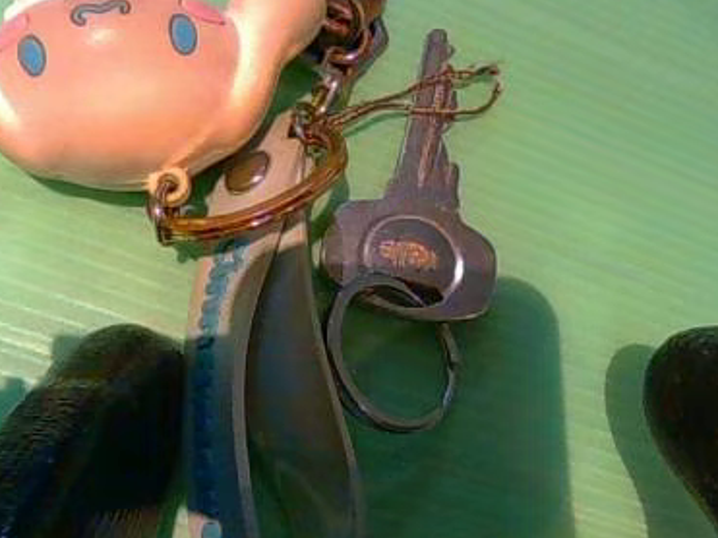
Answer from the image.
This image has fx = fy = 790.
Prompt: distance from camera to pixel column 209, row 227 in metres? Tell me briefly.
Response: 0.11 meters, roughly.

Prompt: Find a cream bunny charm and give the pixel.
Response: column 103, row 41

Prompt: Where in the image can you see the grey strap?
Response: column 268, row 438

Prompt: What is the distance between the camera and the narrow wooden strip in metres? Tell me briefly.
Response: The camera can't see the narrow wooden strip from here.

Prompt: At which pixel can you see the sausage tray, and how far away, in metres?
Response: I'd need a view that shows the sausage tray, and this one doesn't.

